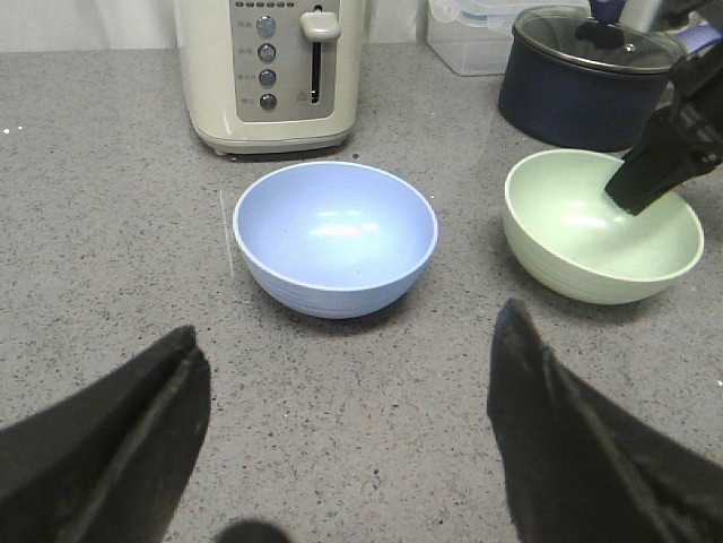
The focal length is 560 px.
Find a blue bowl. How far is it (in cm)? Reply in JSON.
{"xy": [337, 236], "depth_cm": 41.4}
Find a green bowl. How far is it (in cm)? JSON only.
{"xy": [595, 253], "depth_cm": 43.3}
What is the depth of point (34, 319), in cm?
35.0
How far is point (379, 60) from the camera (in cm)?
69.2
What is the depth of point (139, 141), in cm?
51.0
